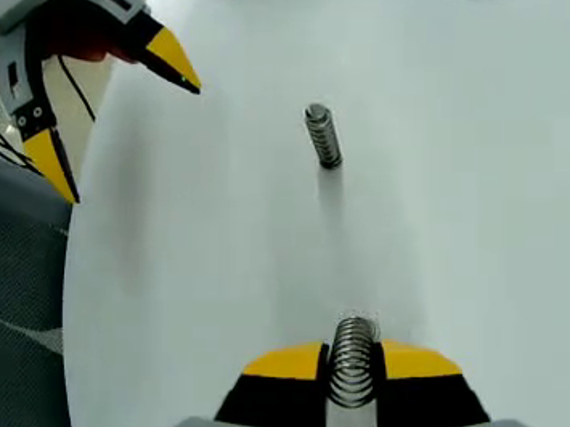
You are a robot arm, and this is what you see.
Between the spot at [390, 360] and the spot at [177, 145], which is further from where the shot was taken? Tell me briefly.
Looks like the spot at [177, 145].
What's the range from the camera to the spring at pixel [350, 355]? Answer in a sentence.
Its depth is about 108 mm.
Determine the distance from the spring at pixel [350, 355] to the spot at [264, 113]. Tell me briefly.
About 209 mm, straight-line.
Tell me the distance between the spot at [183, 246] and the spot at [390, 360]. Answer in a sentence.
They're about 187 mm apart.
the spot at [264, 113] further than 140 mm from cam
yes
